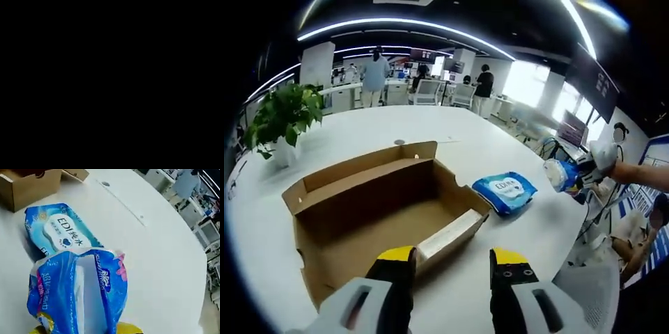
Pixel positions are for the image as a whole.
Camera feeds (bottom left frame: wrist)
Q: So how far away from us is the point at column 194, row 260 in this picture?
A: 22.7 inches
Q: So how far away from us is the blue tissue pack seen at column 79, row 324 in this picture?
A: 2.5 inches
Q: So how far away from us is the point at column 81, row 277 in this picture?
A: 3.2 inches
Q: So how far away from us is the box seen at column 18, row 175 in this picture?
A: 12.4 inches
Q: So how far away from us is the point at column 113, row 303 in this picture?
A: 3.1 inches
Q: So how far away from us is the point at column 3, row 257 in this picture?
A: 7.1 inches
